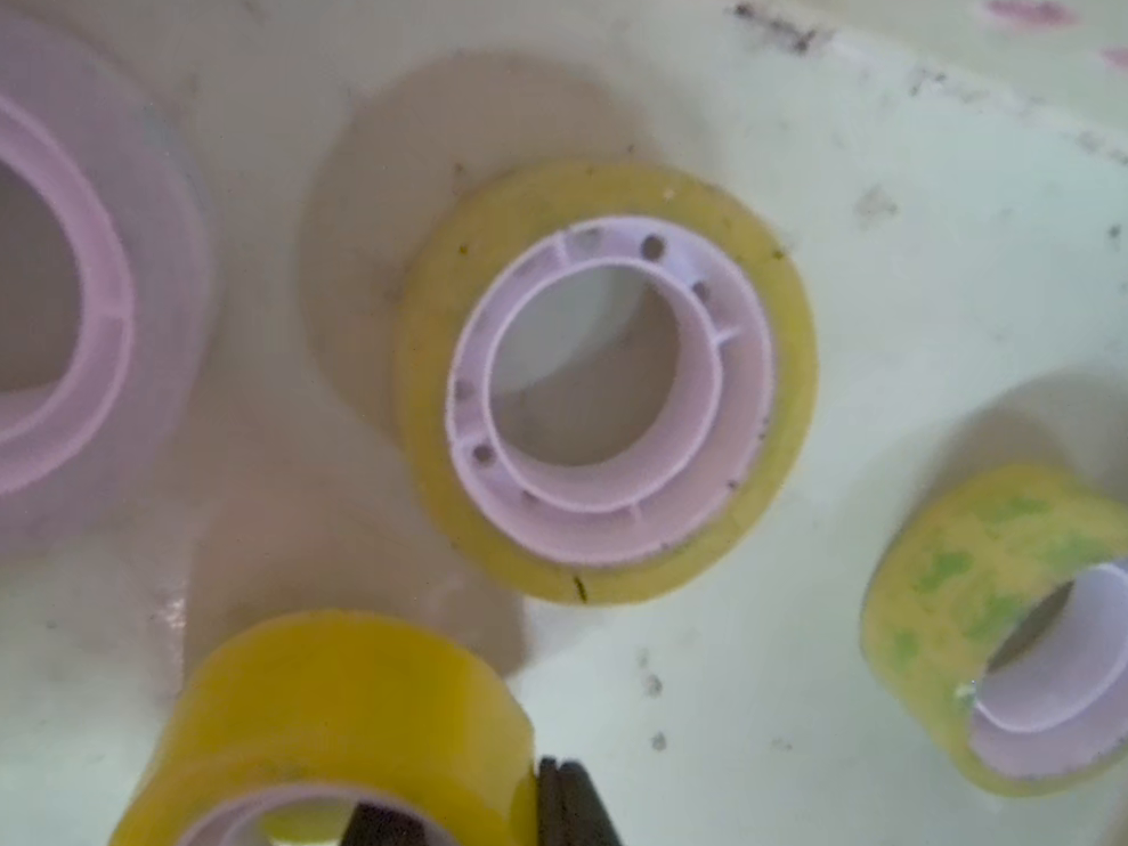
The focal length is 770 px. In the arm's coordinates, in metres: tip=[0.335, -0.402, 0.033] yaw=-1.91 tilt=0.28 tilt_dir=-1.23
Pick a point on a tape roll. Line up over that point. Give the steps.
Tape roll: at (327, 763)
Going straight down, the gripper lands at: (493, 801)
Error right in the image ≈ -0.020 m
Error up in the image ≈ 0.023 m
Image right, in the arm's axes = (cos(yaw), sin(yaw)) = (cos(-1.91), sin(-1.91)) = (-0.333, -0.943)
Image up, in the arm's axes = (-sin(yaw), cos(yaw)) = (0.943, -0.333)
Move = error right * image right + error up * image up = -0.020 * (-0.333, -0.943) + 0.023 * (0.943, -0.333) = (0.028, 0.011) m
New position = tip + move = (0.335, -0.402) + (0.028, 0.011) = (0.363, -0.391) m
Length of the move = sqrt(0.028^2 + 0.011^2) = 0.030 m
Already lined up (within 0.02 m)? 0.030 >= 0.02, so no
